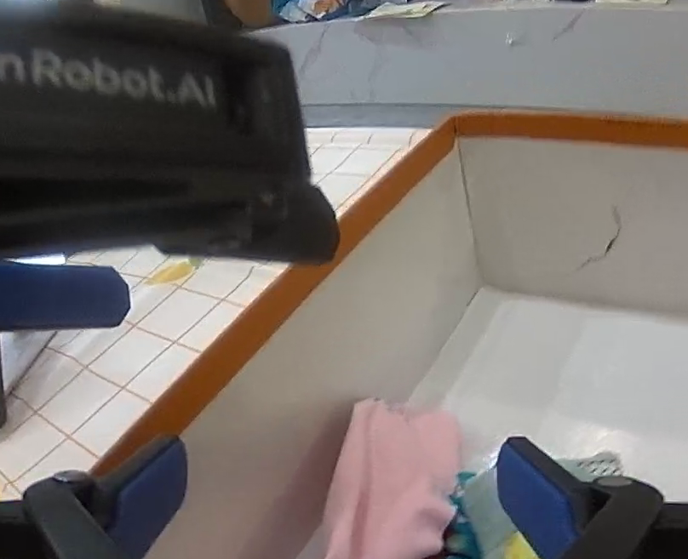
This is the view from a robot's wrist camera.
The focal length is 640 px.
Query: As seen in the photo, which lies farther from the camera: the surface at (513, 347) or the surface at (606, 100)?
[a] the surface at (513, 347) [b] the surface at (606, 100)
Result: b
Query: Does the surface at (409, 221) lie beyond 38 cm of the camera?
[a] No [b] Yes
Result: a
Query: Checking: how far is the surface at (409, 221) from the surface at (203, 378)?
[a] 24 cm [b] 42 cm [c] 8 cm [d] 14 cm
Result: d
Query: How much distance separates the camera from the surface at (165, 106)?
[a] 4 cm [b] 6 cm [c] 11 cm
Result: b
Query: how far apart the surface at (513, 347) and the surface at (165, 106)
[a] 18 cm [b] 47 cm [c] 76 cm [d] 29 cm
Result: d
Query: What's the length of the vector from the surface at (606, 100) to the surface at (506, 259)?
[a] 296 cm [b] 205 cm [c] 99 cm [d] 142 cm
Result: d
